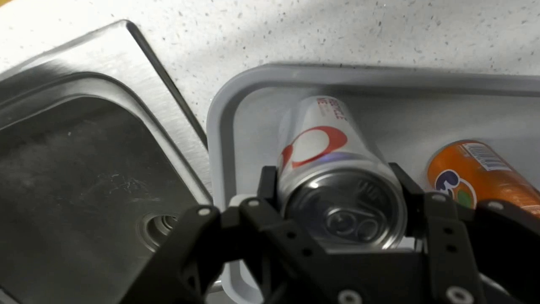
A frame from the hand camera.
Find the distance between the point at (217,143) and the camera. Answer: 265 millimetres
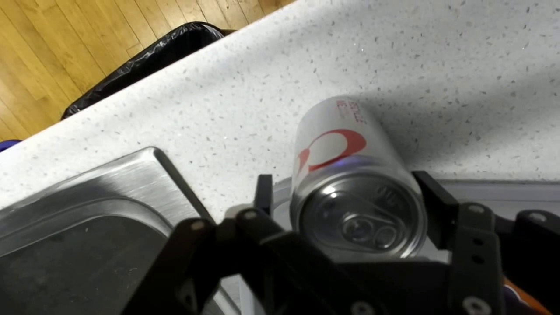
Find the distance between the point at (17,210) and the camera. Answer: 263 millimetres
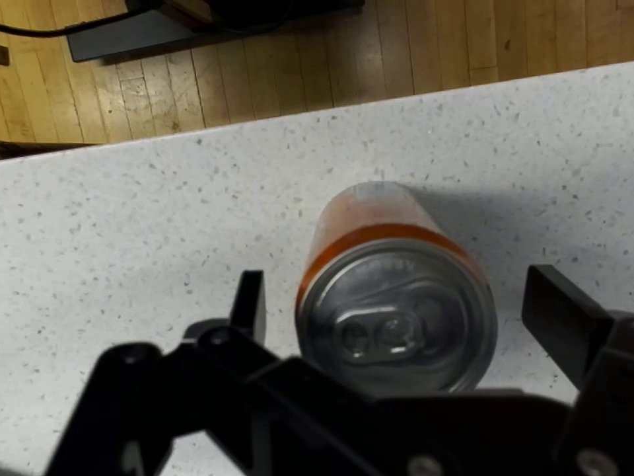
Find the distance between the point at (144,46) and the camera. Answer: 1041 millimetres
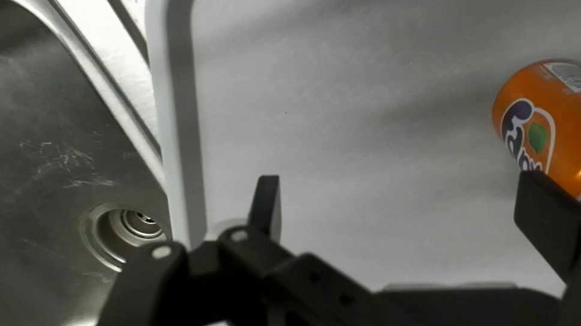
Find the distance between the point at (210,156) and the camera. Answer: 293 millimetres
